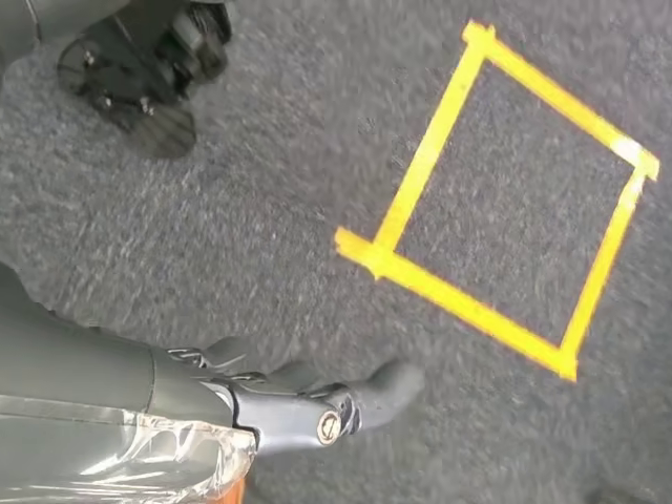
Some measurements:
How far back from the lens is the spot at <567, 209>? I need it in cm. Roughly is fine.
Answer: about 74 cm
How far away from the viewer does the spot at <636, 312> sit? I need it in cm. Roughly is fine.
Answer: about 80 cm
What is the true 3D distance from the spot at <424, 44> to the spot at <496, 187>? I need it in cm. Roughly is fine.
Answer: about 23 cm
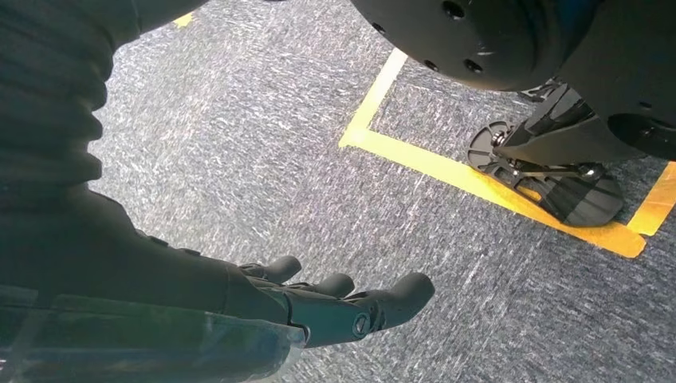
How far back from the lens is the spot at <498, 164>? I need it in cm. Roughly is fine.
Answer: about 58 cm
How far away from the viewer does the spot at <347, 191> sit? I need it in cm. Roughly is fine.
Answer: about 74 cm
What is the true 3D distance from the spot at <347, 191> to the spot at <498, 164>? I need it in cm. Roughly is fine.
Answer: about 30 cm
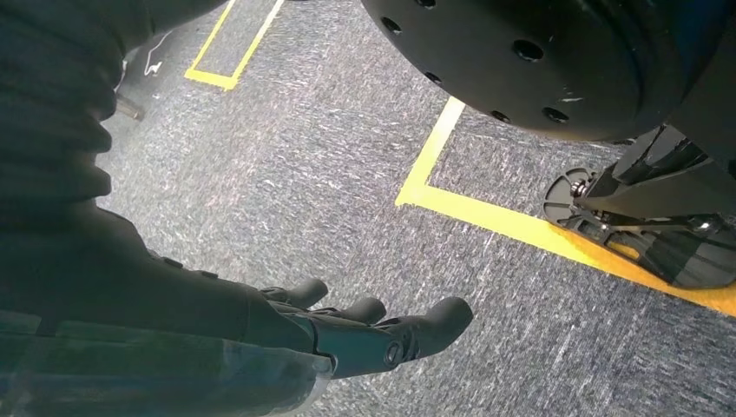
How far back from the lens is the spot at <427, 43>? I need it in cm. Roughly is fine.
Answer: about 13 cm
How far away from the viewer does the spot at <321, 223> sit? I need it in cm. Roughly is fine.
Answer: about 88 cm
What is the true 3D distance from the spot at <555, 228> to the spot at <484, 373>? I need it in cm. Roughly is fine.
Answer: about 25 cm
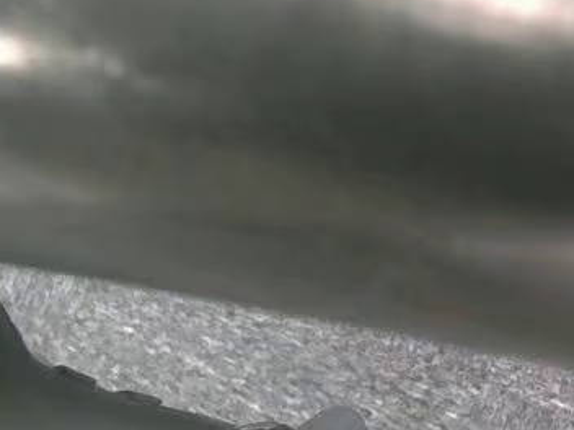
How far back from the lens is the spot at <476, 367>? I need it in cm. Roughly is fine.
Answer: about 65 cm
How far away from the viewer does the spot at <43, 297> sit? I need it in cm. Roughly is fine.
Answer: about 92 cm
What is the true 3D distance from the spot at <476, 367> to the spot at <353, 341>? I need it in cm. Roughly is fine.
Answer: about 13 cm
